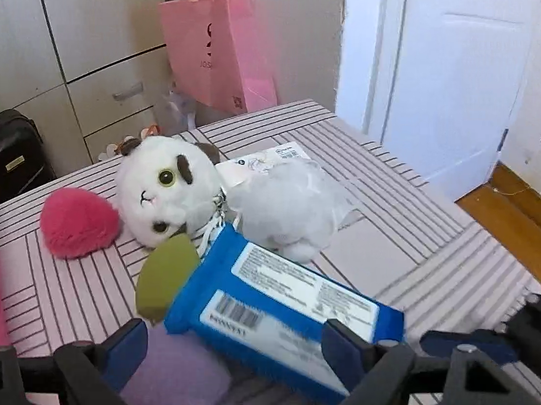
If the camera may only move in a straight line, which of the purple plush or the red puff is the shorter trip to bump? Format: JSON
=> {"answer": "the purple plush"}
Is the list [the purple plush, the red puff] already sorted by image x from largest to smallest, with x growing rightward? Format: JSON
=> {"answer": "yes"}
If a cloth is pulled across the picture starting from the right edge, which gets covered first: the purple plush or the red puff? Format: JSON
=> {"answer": "the purple plush"}
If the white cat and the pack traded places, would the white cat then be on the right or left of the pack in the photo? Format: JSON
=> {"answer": "right"}
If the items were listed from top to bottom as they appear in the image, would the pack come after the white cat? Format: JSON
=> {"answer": "yes"}
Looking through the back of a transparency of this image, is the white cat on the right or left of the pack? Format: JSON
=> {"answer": "right"}
